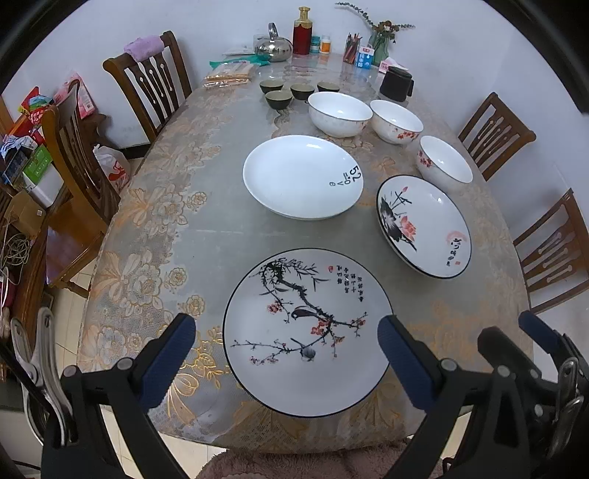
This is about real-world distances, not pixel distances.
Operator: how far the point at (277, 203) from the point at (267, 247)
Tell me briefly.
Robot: Roughly 0.070 m in a straight line.
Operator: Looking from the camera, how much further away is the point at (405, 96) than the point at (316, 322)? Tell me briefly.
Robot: The point at (405, 96) sits 0.290 m further back.
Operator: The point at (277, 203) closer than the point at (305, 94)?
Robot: Yes
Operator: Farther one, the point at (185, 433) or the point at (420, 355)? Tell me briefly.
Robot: The point at (185, 433) is the farther one.
